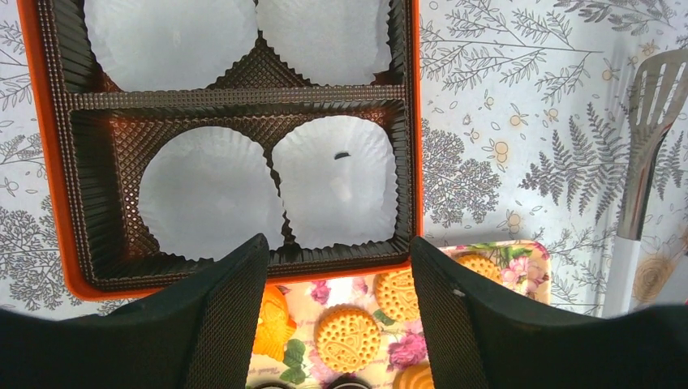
Question: Suppose two copies of the floral tray seen at column 519, row 257 slid sideways at the same speed in opposite directions. Which way, right or left, is the one that exits the photo first going? Return JSON.
Answer: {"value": "right"}

Question: Is it false that the floral tray seen at column 519, row 257 sits left of the photo's centre? Return JSON.
Answer: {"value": "yes"}

